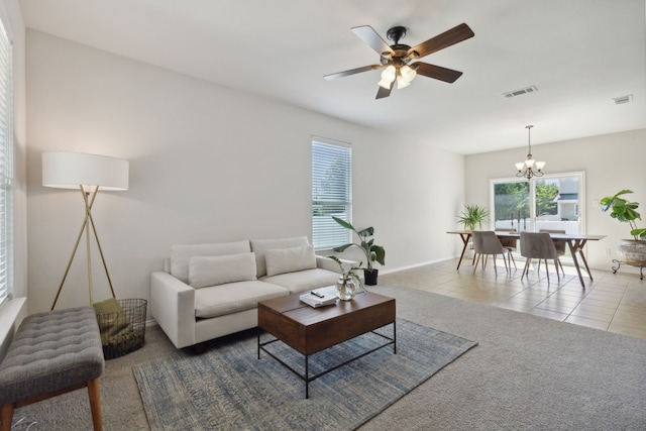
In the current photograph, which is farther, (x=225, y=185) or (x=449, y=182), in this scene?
(x=449, y=182)

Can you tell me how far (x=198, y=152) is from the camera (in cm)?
341

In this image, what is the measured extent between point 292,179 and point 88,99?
2361mm

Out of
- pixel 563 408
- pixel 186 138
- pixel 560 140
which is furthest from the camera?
pixel 560 140

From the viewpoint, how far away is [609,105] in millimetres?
4258

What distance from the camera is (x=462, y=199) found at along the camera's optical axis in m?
7.94

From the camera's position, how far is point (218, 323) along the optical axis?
8.21 feet

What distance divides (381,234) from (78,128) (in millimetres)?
4511

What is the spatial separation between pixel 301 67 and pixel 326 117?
5.21 feet

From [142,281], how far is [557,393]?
3537mm

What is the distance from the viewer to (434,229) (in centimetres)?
695

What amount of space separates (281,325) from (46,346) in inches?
49.7

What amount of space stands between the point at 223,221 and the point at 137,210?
2.94 ft

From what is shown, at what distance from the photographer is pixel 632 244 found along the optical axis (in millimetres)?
5031

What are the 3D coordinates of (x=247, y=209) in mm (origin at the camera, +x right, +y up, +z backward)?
(-955, 77, -3814)

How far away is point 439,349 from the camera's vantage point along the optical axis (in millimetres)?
2512

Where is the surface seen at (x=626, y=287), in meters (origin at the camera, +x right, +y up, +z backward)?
(4.57, -1.08, -4.53)

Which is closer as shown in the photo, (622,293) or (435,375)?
(435,375)

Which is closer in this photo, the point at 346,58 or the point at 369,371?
the point at 369,371

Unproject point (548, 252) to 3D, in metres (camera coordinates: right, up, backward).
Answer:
(3.55, -0.59, -4.73)

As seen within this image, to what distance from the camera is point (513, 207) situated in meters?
7.20

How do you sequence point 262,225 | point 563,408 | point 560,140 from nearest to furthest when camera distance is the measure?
1. point 563,408
2. point 262,225
3. point 560,140

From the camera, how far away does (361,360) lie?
2346 mm
